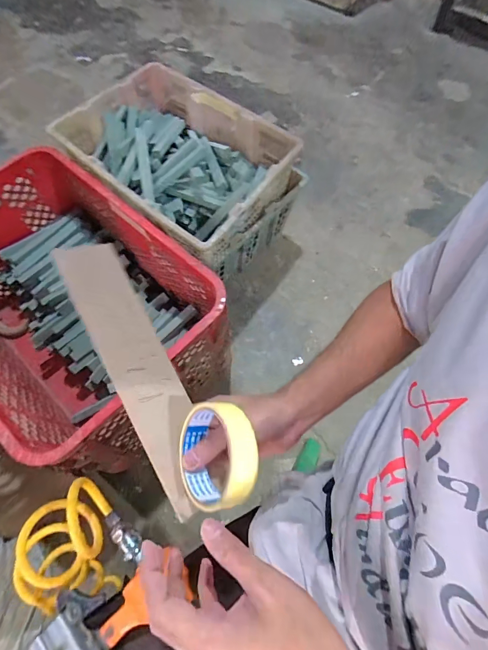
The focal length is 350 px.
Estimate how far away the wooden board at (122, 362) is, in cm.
35.1
